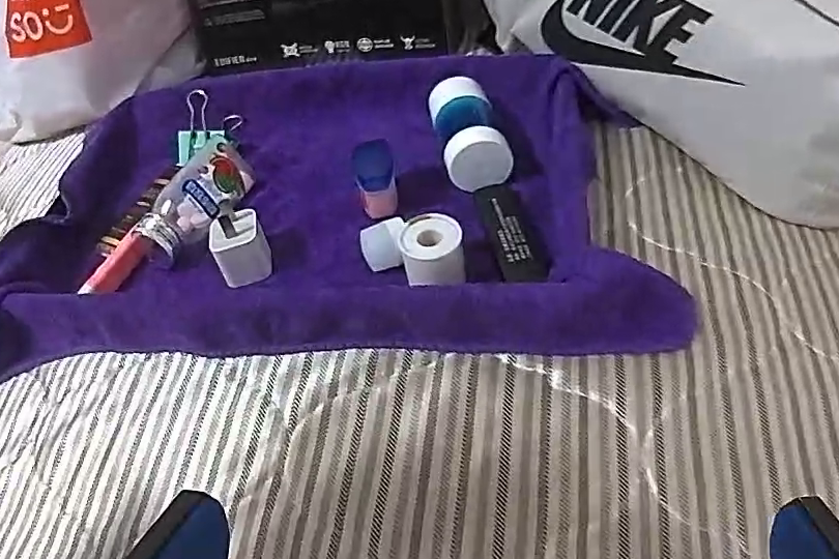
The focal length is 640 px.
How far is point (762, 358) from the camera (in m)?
0.277
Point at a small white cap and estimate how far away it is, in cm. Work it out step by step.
Pixel: (479, 159)
Opposite edges: (446, 167), (510, 148)
Size in pixels = √((510 - 446)² + (167 - 148)²) = 67 px
Actual size ≈ 3.5 cm
Depth = focal length × actual size / size in pixels = 640 × 3.5 / 67 = 33.4 cm
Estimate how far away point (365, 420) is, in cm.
26.8
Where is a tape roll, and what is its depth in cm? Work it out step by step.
Pixel: (433, 239)
Opposite edges: (400, 251), (462, 248)
Size in pixels = √((462 - 400)² + (251 - 248)²) = 62 px
Actual size ≈ 2.8 cm
Depth = focal length × actual size / size in pixels = 640 × 2.8 / 62 = 28.9 cm
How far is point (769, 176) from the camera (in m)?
0.317
